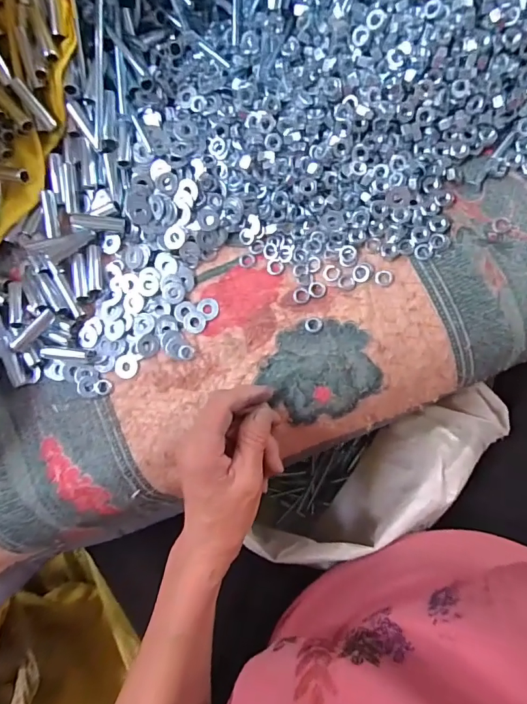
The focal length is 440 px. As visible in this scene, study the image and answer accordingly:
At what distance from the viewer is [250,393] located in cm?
32.0

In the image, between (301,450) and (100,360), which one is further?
(301,450)

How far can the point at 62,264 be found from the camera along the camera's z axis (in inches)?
14.66

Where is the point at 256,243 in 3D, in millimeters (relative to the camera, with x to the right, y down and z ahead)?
(-6, -91, 369)

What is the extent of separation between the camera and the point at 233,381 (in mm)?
354

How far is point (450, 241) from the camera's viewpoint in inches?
13.48

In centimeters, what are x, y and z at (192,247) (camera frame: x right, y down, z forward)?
(-6.0, -8.7, 36.7)

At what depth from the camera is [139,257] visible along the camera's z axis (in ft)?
1.223

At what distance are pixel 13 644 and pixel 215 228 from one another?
62.4 centimetres

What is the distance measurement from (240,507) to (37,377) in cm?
20.3

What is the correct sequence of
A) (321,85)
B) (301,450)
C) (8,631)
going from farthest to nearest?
(8,631), (301,450), (321,85)

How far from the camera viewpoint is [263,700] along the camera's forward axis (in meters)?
0.259

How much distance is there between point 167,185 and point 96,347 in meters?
0.146

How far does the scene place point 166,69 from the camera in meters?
0.368

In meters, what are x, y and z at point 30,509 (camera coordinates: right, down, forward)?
(-0.185, 0.125, 0.350)

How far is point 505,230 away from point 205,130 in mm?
250

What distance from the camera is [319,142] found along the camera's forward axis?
0.346 metres

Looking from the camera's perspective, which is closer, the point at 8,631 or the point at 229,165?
the point at 229,165

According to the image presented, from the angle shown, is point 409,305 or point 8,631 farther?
point 8,631

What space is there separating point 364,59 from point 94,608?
830 millimetres

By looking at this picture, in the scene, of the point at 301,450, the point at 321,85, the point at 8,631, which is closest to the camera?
the point at 321,85

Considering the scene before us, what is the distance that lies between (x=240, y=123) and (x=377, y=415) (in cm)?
26.5

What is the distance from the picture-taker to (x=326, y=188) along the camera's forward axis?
1.157ft
